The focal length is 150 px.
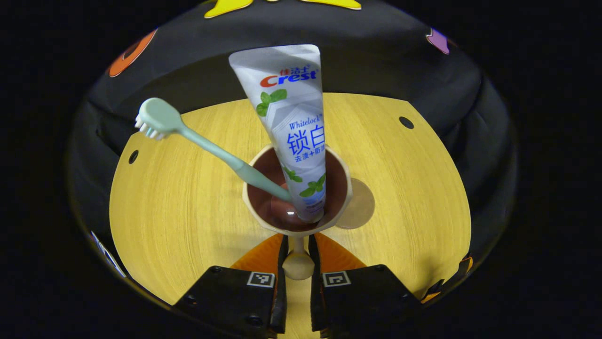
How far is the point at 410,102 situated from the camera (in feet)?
1.281

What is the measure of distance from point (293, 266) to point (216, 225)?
173 mm

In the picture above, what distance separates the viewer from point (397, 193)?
0.238 metres

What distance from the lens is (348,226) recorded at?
0.696 feet

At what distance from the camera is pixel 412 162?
0.269 m

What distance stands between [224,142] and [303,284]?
1.054 feet

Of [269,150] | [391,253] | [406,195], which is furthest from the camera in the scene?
[406,195]

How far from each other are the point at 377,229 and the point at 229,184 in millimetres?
265

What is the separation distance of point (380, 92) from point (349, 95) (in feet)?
0.407

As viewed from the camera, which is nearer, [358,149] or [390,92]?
[358,149]

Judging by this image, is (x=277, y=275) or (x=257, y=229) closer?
(x=277, y=275)

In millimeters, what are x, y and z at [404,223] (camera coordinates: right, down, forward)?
(194, 106, 213)

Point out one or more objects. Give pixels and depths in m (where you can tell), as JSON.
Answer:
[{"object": "toothpaste", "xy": [291, 127], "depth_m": 0.065}, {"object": "cup", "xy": [267, 206]}, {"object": "counter", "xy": [178, 202], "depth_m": 0.207}, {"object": "toothbrush", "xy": [207, 146], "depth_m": 0.075}, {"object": "coaster", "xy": [360, 207], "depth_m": 0.225}]

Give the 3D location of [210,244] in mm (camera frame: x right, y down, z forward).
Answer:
(-140, 127, 183)

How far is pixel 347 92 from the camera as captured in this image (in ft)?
1.208

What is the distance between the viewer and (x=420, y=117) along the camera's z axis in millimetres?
360

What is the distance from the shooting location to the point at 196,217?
0.200 m

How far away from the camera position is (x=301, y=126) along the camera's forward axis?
0.066 m
